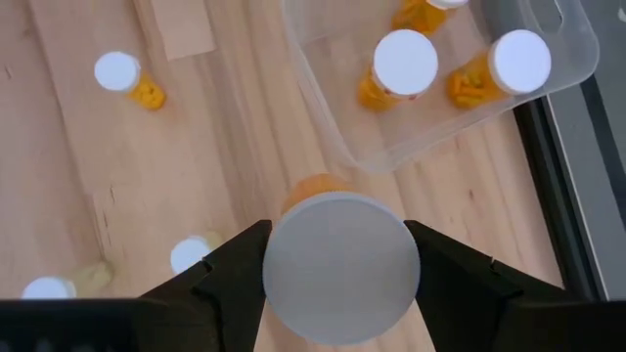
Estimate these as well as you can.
Prompt: What depth does the camera see the bottle at (507, 72) at?
Response: Approximately 22cm

Prompt: Shift needed to aim at the bottle at (507, 72), excluding any forward motion?
Response: 13cm right, then 5cm up

Prompt: Please report the distance between the lens and the round white cap at (342, 259).
Response: Approximately 8cm

